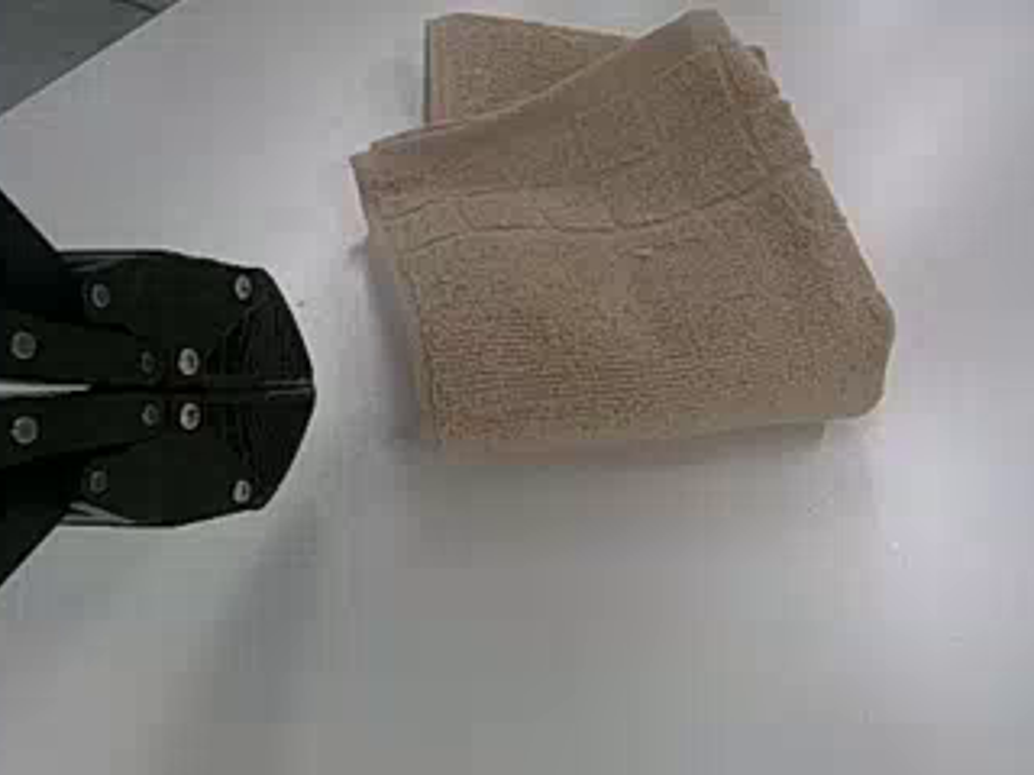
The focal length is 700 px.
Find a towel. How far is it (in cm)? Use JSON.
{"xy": [628, 256], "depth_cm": 29.0}
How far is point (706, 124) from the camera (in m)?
0.328
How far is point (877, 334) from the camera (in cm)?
28.6
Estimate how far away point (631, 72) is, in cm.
33.5
